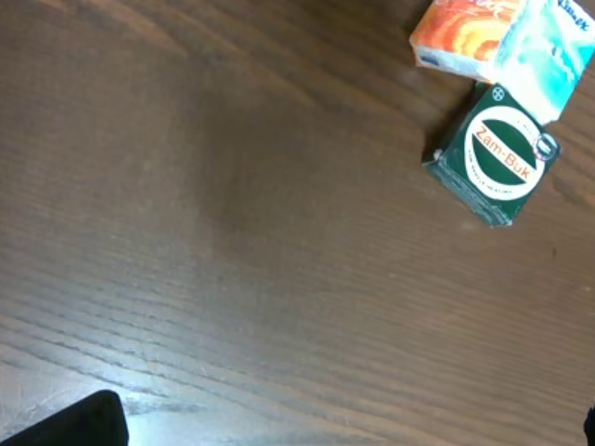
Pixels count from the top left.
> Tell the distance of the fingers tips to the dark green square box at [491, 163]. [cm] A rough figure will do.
About 22 cm
